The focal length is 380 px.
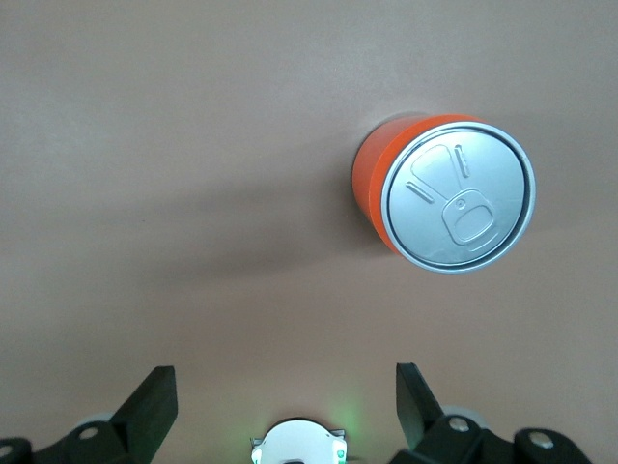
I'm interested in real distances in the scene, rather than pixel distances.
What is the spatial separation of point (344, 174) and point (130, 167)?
33.7cm

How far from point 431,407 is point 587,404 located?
2.723 ft

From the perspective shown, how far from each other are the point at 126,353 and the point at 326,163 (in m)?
0.501

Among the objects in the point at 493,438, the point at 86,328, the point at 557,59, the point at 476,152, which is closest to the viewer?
the point at 493,438

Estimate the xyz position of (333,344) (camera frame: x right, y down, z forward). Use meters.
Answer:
(0.040, 0.202, 0.679)

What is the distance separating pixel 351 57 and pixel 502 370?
0.615m

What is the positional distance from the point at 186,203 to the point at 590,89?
644mm

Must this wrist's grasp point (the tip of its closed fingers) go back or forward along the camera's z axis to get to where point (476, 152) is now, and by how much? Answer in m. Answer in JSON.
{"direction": "forward", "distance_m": 0.218}

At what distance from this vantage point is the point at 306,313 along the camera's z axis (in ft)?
2.168

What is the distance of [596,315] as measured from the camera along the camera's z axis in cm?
66.2

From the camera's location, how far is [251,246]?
625 mm

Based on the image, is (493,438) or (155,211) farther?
(155,211)

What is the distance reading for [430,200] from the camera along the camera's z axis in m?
0.396

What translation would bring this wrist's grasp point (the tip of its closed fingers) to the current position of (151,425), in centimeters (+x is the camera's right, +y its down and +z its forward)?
(-4.4, 0.6, -3.8)

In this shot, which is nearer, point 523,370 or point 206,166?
point 206,166

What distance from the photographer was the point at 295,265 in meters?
0.635

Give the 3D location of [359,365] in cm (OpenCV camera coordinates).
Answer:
(9.0, 24.5, 69.2)

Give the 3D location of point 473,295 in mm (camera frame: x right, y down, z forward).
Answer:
(284, 108, 651)

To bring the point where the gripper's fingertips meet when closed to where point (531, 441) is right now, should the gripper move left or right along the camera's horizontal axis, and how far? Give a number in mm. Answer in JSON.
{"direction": "right", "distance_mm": 67}

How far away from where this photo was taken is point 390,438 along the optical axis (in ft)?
2.428

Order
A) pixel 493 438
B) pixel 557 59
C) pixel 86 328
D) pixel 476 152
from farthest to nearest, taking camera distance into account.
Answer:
pixel 86 328, pixel 557 59, pixel 476 152, pixel 493 438

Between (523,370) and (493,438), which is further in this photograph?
(523,370)

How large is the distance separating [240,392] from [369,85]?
588mm

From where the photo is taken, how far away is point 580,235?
62.0 centimetres

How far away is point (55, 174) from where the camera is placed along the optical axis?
0.587m

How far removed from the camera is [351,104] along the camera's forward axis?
0.561 metres

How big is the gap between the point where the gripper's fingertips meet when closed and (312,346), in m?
0.536
